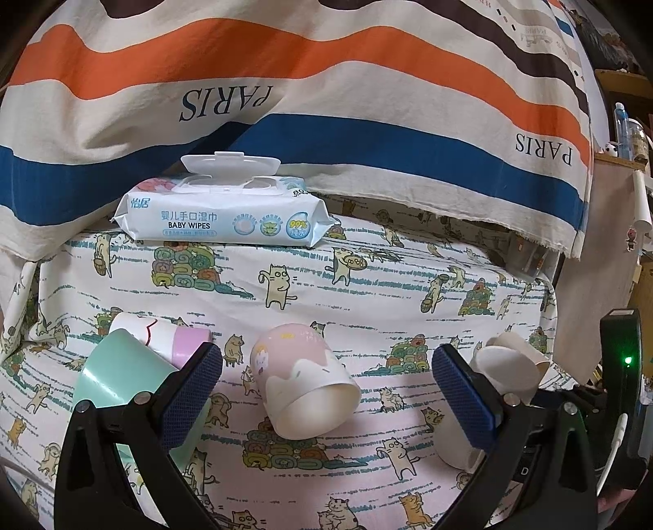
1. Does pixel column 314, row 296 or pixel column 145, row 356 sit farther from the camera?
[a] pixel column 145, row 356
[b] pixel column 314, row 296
[b] pixel column 314, row 296
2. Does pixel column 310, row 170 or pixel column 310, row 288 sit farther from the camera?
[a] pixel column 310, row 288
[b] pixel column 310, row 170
[b] pixel column 310, row 170
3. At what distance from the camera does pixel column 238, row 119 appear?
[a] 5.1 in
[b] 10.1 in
[b] 10.1 in
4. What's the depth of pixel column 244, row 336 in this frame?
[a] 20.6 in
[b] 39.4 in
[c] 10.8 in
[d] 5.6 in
[c] 10.8 in
